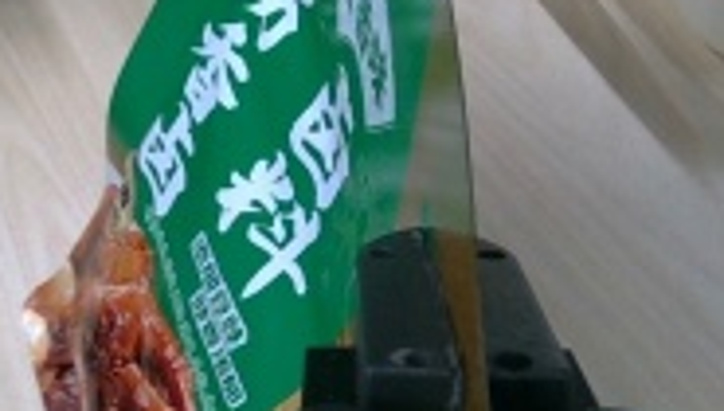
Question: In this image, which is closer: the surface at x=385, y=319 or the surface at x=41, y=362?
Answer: the surface at x=385, y=319

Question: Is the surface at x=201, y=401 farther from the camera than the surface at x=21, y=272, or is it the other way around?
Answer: the surface at x=21, y=272

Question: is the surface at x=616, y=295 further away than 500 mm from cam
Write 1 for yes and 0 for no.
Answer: 0

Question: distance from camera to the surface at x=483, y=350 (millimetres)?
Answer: about 81 mm

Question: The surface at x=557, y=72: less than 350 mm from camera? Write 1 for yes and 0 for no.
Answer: 1

